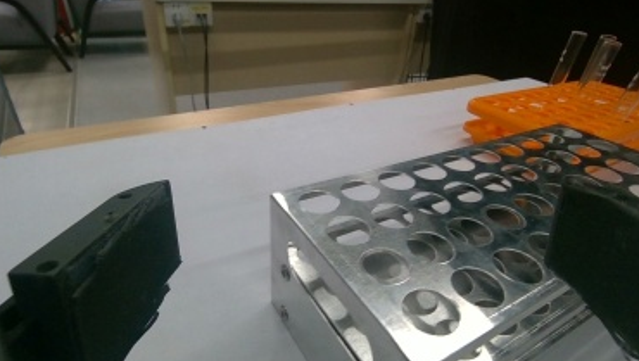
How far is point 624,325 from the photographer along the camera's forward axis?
0.244 ft

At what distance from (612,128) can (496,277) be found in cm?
31.4

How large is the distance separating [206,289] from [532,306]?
16.8cm

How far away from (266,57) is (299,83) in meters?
0.208

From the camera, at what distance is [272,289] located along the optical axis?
20.8cm

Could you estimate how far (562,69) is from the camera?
0.437 m

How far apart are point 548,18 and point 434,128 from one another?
3.403 ft

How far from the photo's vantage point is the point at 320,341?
0.534ft

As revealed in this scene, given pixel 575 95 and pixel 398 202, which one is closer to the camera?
pixel 398 202

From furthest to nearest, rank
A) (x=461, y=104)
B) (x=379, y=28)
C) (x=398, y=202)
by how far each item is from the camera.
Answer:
1. (x=379, y=28)
2. (x=461, y=104)
3. (x=398, y=202)

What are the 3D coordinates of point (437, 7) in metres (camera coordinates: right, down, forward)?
(0.476, -0.694, 1.509)

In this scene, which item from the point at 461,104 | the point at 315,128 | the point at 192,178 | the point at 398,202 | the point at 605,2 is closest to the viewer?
the point at 398,202

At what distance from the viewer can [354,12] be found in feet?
5.625

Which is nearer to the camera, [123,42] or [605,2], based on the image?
[605,2]

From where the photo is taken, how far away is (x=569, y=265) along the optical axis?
0.286ft

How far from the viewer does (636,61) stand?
1017 mm

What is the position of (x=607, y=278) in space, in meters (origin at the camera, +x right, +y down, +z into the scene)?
(0.061, 0.021, 0.078)

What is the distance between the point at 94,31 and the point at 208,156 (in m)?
3.674

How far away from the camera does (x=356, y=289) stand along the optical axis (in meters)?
0.128

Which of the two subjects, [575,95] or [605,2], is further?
[605,2]

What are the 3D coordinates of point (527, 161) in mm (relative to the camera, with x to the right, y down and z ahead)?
(126, -11, 225)

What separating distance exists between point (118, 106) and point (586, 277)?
249.5 cm

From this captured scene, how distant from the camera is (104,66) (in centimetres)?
296.6
